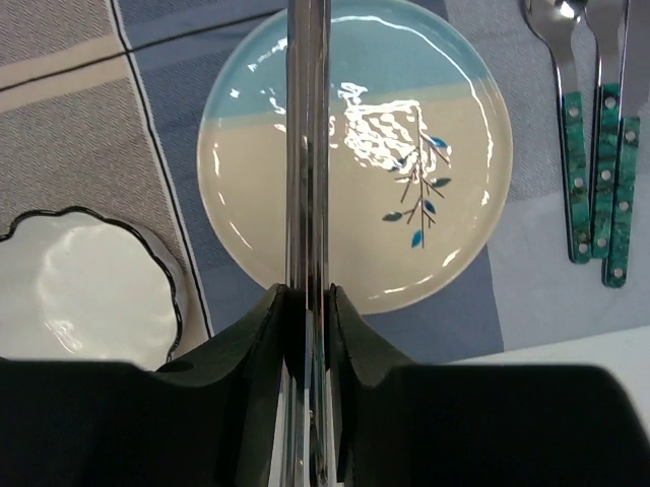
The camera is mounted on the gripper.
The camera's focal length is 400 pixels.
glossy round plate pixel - (x=457, y=213)
